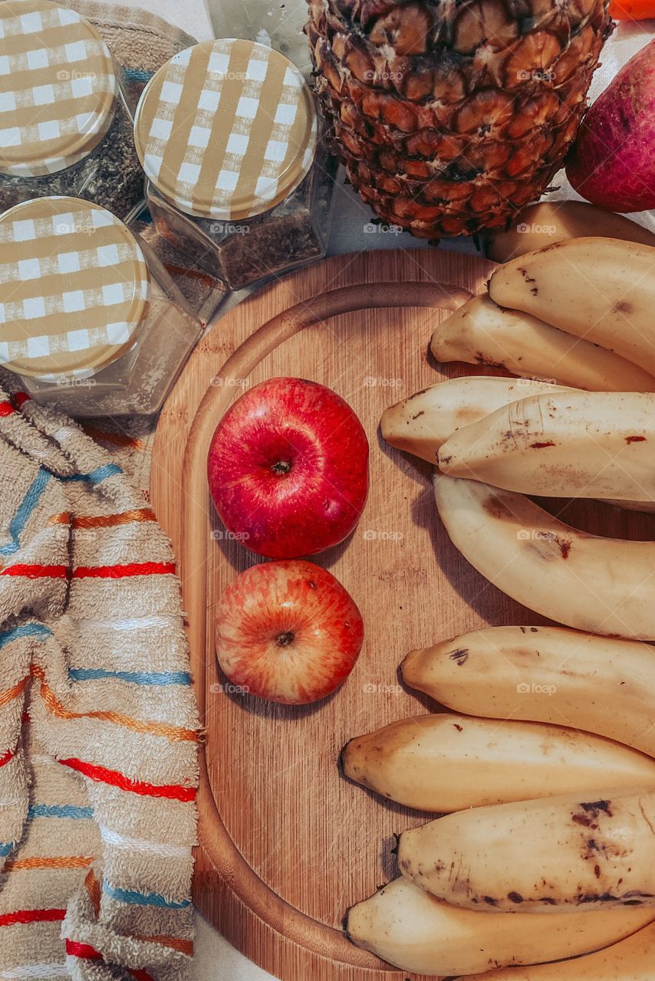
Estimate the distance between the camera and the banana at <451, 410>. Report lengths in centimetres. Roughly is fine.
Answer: 49cm
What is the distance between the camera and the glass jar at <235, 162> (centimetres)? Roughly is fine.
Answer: 47cm
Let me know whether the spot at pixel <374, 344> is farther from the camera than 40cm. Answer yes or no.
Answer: yes
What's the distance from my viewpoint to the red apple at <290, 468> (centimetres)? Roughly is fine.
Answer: 50cm
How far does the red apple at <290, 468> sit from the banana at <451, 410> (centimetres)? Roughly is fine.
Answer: 7cm
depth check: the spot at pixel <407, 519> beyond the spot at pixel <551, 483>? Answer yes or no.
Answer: yes
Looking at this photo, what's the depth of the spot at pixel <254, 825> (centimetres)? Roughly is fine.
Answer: 51cm
